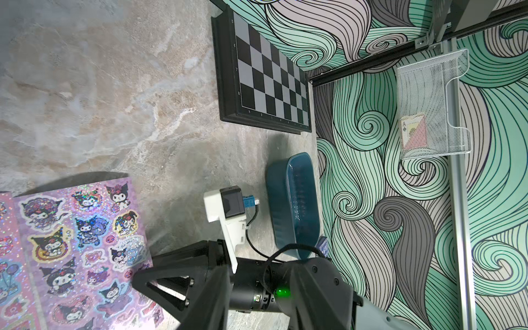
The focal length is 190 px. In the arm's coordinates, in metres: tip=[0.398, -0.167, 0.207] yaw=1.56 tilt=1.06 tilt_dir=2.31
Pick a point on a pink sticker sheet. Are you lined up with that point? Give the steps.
Pink sticker sheet: at (83, 241)
Spot straight below the gripper: (127, 234)
Error right in the picture ≈ -0.036 m
Error up in the picture ≈ -0.001 m
Picture right, in the arm's axes = (cos(yaw), sin(yaw)) = (cos(1.56), sin(1.56)) = (0.011, 1.000)
Picture up, in the arm's axes = (-sin(yaw), cos(yaw)) = (-1.000, 0.011)
Move = error right × picture right + error up × picture up = -0.036 × (0.011, 1.000) + (-0.001) × (-1.000, 0.011) = (0.001, -0.036) m
Goal = tip + move = (0.398, -0.167) + (0.001, -0.036) = (0.399, -0.203) m
Distance to move = √(0.001² + (-0.036)²) = 0.036 m
Lined up (within 0.02 m)? 0.036 ≥ 0.02, so no
